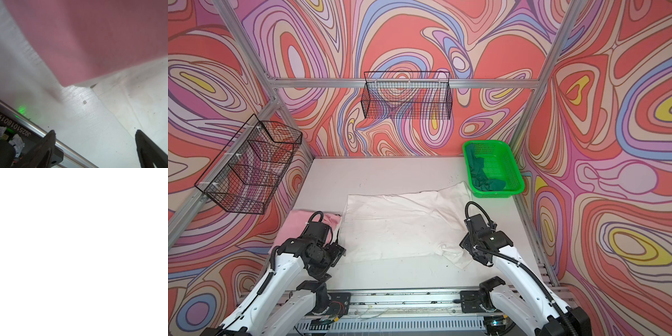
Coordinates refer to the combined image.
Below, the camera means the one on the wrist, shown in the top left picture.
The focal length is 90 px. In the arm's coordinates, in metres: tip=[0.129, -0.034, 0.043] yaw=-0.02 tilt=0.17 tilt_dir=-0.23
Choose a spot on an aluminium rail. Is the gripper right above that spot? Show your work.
Aluminium rail: at (3, 107)
Going straight down, the gripper lands at: (89, 108)
Error right in the picture ≈ -0.097 m
Error up in the picture ≈ 0.015 m
Picture right, in the arm's axes = (cos(yaw), sin(yaw)) = (cos(-0.02), sin(-0.02)) = (1.000, -0.020)
Picture up, in the arm's axes = (-sin(yaw), cos(yaw)) = (0.020, 1.000)
Move = error right × picture right + error up × picture up = -0.097 × (1.000, -0.020) + 0.015 × (0.020, 1.000) = (-0.097, 0.017) m
Target = tip + move = (0.129, -0.034) + (-0.097, 0.017) = (0.032, -0.017) m
Distance to move = √((-0.097)² + 0.017²) = 0.098 m
Lined up (within 0.02 m)? 0.098 ≥ 0.02, so no
